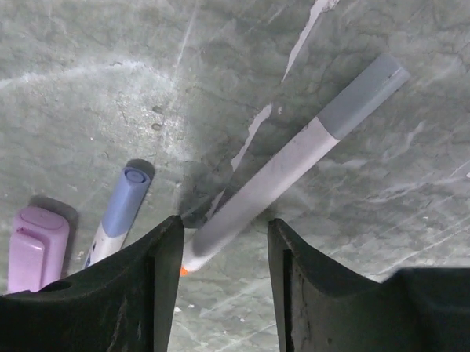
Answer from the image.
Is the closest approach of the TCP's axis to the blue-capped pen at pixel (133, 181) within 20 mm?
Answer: No
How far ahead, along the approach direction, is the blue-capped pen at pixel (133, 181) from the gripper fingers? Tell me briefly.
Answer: Approximately 7 mm.
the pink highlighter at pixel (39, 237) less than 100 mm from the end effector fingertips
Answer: Yes
